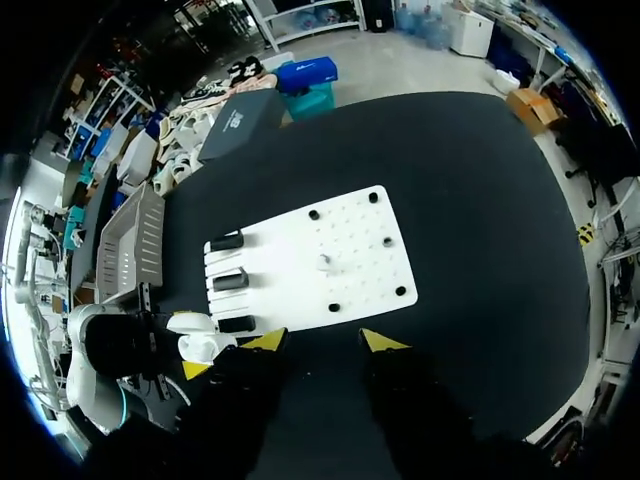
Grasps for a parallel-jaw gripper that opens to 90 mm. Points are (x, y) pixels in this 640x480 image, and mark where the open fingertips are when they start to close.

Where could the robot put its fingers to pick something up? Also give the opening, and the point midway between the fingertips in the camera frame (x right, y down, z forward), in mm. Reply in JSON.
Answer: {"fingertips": [[235, 268], [239, 296]], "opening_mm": 42, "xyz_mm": [-124, 45, 280]}

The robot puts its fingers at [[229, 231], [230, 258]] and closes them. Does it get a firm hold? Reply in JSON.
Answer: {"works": true}

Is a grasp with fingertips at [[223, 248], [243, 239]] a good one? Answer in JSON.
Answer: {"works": false, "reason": "too_narrow"}

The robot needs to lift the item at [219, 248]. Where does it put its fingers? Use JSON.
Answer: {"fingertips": [[232, 231], [233, 256]]}

